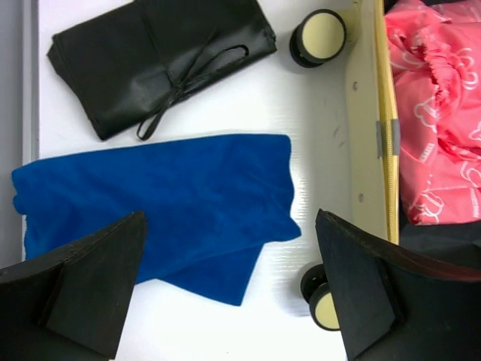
Q: If the photo were flipped horizontally, which side would the wheel at (x=319, y=34) be on, right or left?
A: left
Q: If this photo were flipped vertically, would the wheel at (x=319, y=34) appear on the right or left side of the gripper?
A: right
Q: Suppose the arm on whichever side of the frame is closer handles the blue cloth at (x=151, y=195). Is that the right-side arm?
A: no
